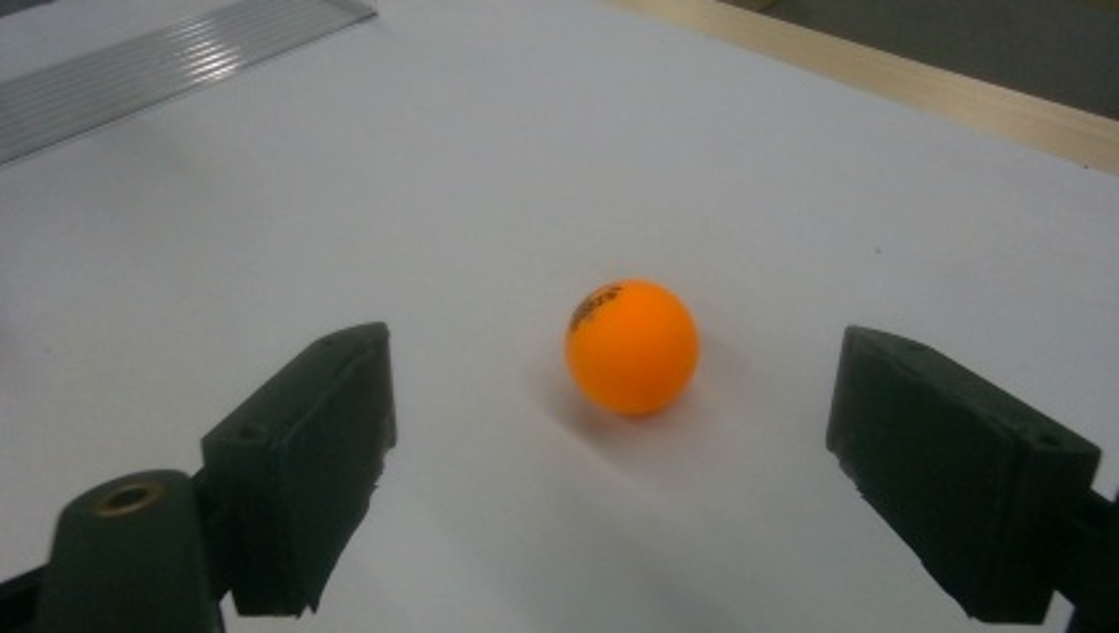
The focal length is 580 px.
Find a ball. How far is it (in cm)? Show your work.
Position in the image: (632, 346)
Edge pixels: (601, 408), (662, 287)
Size in pixels = √((662 − 601)² + (408 − 287)²) = 136 px
Actual size ≈ 4.0 cm
Distance = focal length × actual size ÷ size in pixels = 580 × 4.0 ÷ 136 = 17.1 cm
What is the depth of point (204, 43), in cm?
36.1
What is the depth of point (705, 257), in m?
0.232
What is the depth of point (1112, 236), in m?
0.233
